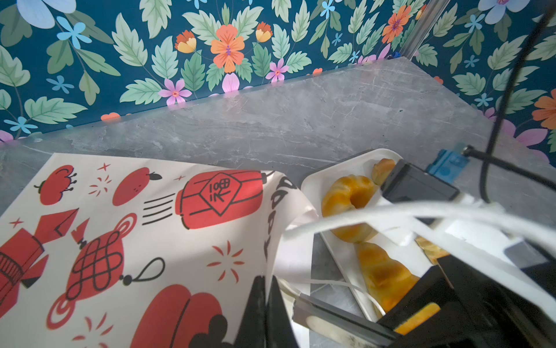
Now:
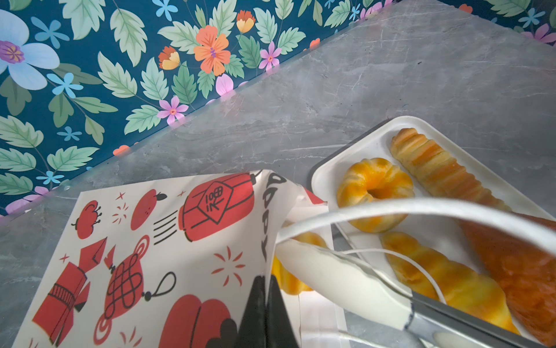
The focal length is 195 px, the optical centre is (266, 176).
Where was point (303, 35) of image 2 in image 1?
[309, 61]
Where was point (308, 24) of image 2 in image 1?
[316, 54]
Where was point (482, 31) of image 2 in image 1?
[449, 100]
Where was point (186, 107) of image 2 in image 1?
[189, 93]
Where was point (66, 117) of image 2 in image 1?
[62, 66]
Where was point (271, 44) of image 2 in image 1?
[281, 60]
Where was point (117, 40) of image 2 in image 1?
[141, 8]
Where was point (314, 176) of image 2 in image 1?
[303, 182]
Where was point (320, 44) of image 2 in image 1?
[322, 73]
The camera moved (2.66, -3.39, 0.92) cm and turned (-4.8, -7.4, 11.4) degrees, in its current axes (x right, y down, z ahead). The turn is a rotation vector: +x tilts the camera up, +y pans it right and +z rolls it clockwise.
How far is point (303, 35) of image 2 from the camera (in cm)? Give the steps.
Same point in image 1: (309, 61)
Lens distortion: small, but non-square pixels can throw off triangulation
Depth by eye ≈ 45.4 cm
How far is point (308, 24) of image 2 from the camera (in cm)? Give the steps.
Same point in image 1: (316, 54)
Lens distortion: small, but non-square pixels can throw off triangulation
Depth by eye ≈ 44.5 cm
